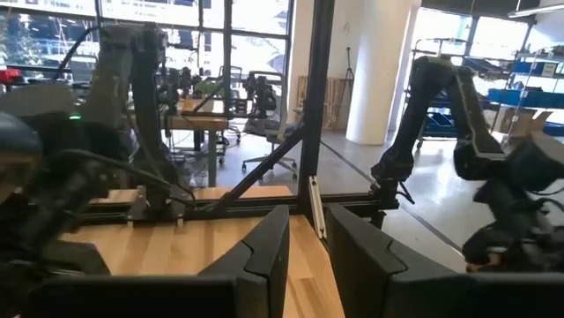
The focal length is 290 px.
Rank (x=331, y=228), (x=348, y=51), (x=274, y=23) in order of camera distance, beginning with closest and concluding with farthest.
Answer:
1. (x=331, y=228)
2. (x=274, y=23)
3. (x=348, y=51)

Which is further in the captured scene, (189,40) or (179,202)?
(189,40)

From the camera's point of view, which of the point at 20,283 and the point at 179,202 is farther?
the point at 179,202

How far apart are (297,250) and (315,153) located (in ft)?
0.769

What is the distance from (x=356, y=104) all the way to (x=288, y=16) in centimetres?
170.9

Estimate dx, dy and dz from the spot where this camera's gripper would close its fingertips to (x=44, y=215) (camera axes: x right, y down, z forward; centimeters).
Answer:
(-22.3, 2.9, 14.2)

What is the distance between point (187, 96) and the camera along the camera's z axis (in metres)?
2.240

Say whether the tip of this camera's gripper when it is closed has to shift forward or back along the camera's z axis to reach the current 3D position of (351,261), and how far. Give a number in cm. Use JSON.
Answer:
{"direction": "back", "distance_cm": 3.1}

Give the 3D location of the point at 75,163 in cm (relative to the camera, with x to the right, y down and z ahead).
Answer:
(-21.3, 0.2, 28.9)

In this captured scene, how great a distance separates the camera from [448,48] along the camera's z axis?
4880 mm

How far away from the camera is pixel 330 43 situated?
2.046ft

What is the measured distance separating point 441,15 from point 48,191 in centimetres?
586.5

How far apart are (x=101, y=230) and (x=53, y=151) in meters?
0.423

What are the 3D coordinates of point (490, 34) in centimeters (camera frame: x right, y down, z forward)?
(351.9, -216.8, 480.5)

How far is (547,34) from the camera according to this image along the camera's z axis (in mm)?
4640

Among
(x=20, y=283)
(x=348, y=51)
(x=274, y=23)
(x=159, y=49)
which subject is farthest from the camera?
(x=348, y=51)

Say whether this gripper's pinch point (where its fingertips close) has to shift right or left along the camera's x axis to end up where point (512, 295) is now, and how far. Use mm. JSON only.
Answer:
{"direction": "right", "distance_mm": 19}

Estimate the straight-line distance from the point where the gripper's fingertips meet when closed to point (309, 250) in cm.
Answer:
52.6

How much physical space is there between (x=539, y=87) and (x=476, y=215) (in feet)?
11.241

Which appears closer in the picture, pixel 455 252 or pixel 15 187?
pixel 15 187

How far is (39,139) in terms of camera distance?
0.249 metres

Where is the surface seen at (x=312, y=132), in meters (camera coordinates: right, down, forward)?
(0.068, -0.070, 0.680)

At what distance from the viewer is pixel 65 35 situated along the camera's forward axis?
148.83 inches

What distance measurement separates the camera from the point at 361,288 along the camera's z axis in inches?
2.82

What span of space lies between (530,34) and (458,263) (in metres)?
4.911

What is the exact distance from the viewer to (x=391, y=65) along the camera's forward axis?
4.234 metres

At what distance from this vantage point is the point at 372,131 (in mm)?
4561
